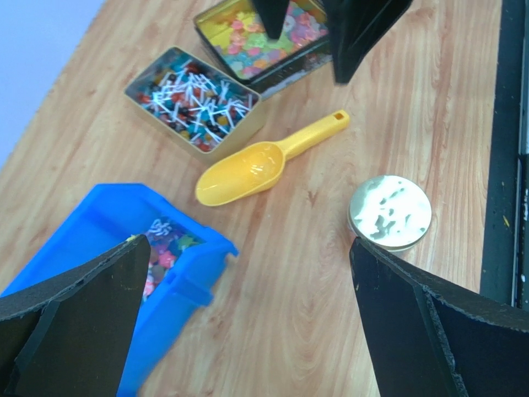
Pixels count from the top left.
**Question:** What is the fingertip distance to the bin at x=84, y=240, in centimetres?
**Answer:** I'd put it at 32.4 cm.

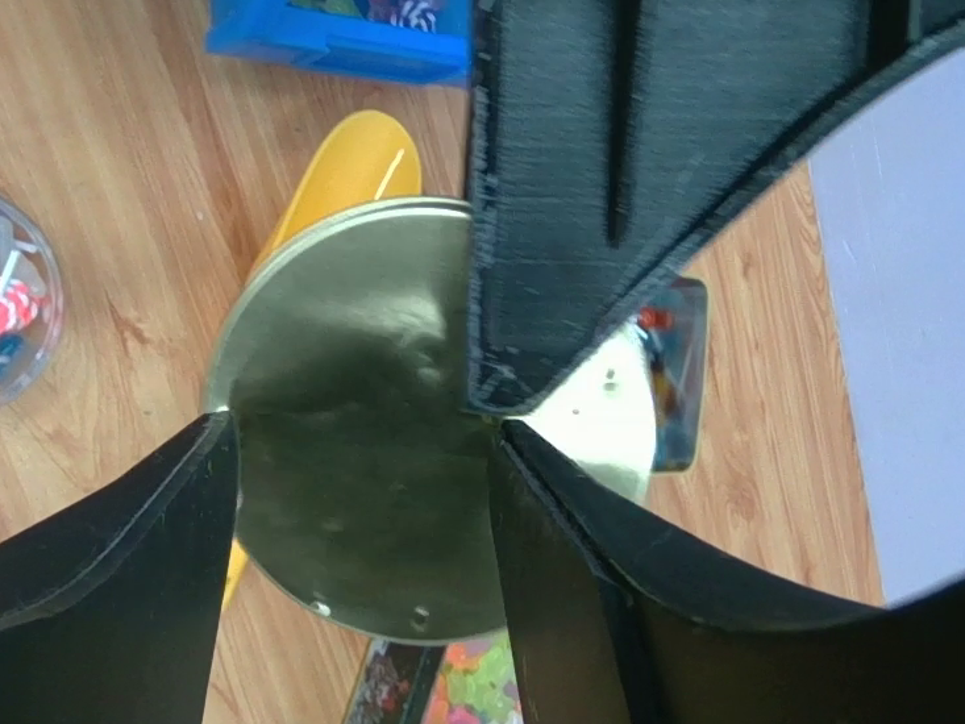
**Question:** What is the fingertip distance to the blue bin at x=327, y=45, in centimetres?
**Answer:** I'd put it at 23.7 cm.

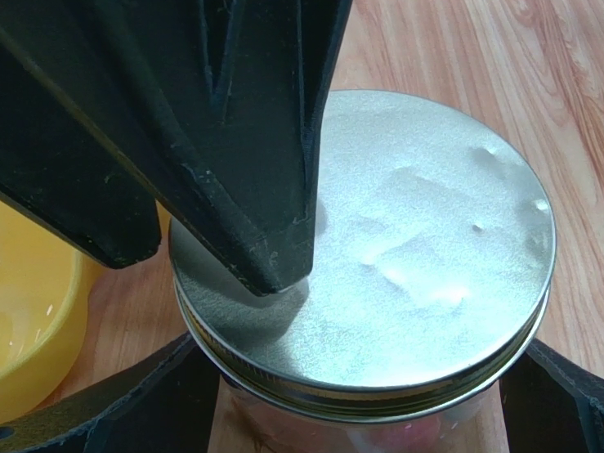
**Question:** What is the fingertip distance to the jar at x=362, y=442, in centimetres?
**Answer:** I'd put it at 4.0 cm.

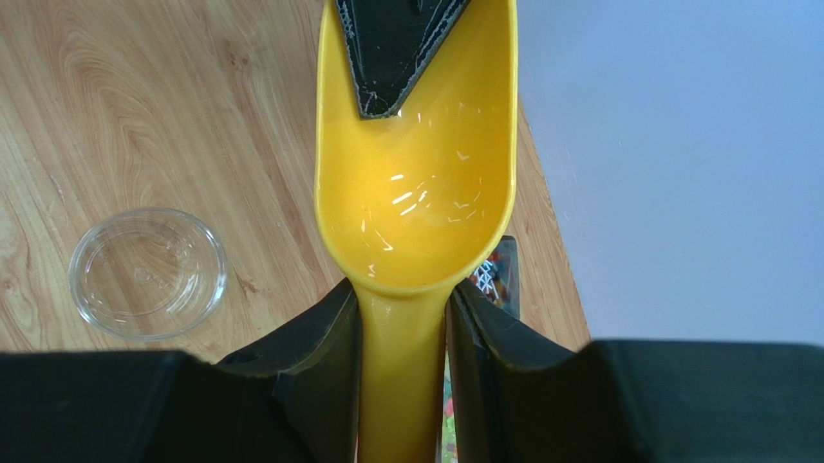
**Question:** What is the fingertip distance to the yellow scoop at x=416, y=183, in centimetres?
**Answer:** I'd put it at 3.7 cm.

